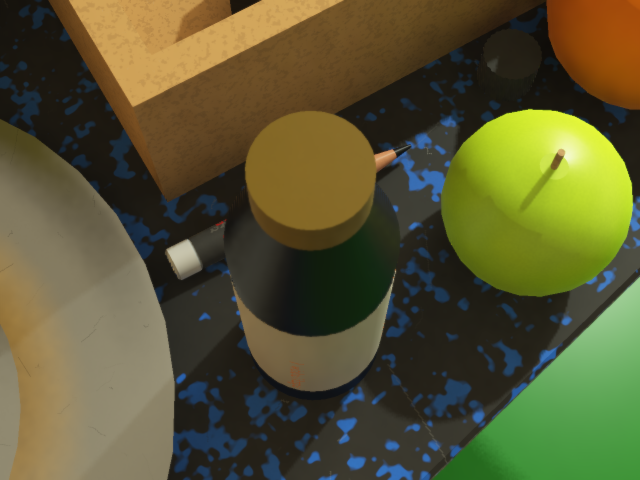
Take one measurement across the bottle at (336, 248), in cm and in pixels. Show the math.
True size ≈ 4.6 cm
Endpoints: (230, 275), (399, 233)
Apparent size = sqrt((399 - 230)^2 + (275 - 233)^2) = 174 px
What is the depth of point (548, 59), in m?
0.398
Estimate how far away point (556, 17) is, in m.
0.359
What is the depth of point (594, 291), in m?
0.363
